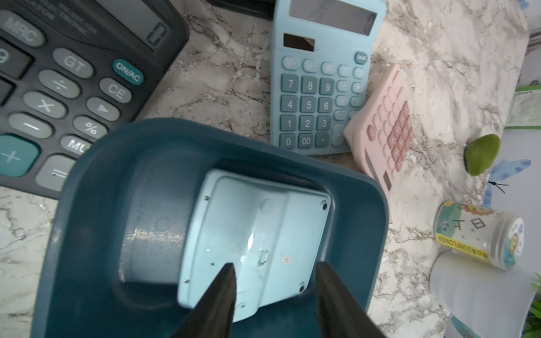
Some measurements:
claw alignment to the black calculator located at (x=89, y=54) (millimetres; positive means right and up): [-110, +94]
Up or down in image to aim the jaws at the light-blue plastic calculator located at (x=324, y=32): up
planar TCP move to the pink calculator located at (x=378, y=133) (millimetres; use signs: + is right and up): [+117, +26]
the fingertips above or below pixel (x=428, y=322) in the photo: above
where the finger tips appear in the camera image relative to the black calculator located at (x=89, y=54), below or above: below
